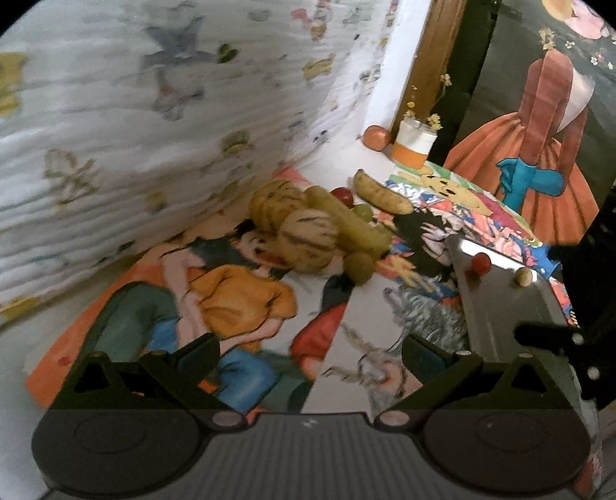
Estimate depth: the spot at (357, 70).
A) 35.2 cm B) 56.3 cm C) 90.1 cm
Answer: A) 35.2 cm
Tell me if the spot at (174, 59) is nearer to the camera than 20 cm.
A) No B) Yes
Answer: B) Yes
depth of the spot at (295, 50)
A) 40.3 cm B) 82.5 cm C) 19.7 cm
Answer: C) 19.7 cm
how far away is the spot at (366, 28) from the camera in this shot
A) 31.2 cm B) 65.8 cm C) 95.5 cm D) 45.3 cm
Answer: A) 31.2 cm
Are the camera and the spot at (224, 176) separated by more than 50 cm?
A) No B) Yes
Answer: A) No
